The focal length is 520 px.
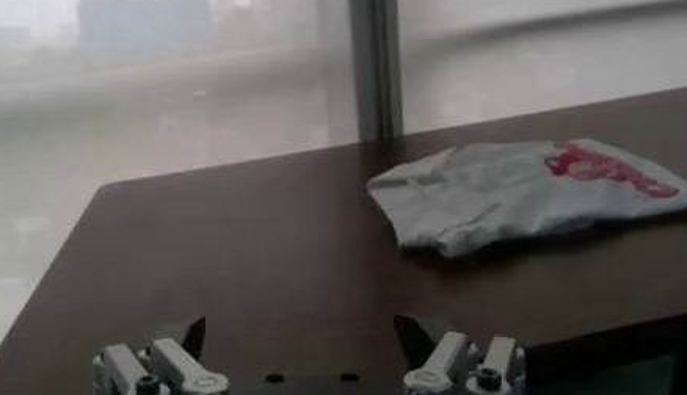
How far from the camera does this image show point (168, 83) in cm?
96.9

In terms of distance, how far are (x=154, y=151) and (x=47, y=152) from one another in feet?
0.67

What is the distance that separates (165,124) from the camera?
99.1 cm

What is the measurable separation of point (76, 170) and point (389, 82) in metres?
0.66

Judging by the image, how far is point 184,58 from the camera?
96.2 centimetres

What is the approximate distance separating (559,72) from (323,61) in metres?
0.52

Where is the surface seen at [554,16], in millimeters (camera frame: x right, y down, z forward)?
(432, -375, 1139)

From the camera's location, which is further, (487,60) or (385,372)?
(487,60)

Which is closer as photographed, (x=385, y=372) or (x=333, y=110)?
(x=385, y=372)

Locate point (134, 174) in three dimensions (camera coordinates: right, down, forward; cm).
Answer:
(-42.2, -4.6, 100.1)

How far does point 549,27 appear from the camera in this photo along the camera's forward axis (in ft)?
3.75

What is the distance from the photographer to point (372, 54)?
107.5 cm

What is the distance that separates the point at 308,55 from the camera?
3.381ft

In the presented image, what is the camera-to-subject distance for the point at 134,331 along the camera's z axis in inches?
18.32

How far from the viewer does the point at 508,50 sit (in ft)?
3.73

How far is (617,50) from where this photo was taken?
1194mm

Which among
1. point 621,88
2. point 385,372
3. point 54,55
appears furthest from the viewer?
point 621,88

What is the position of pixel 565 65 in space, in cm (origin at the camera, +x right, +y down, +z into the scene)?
(47.0, -28.3, 117.8)

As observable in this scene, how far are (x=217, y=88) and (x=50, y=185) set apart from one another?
1.255 feet

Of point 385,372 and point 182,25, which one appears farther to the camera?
point 182,25

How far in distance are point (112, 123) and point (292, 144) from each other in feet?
1.19

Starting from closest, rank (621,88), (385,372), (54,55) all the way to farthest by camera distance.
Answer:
(385,372), (54,55), (621,88)

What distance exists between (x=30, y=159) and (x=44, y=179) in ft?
0.15
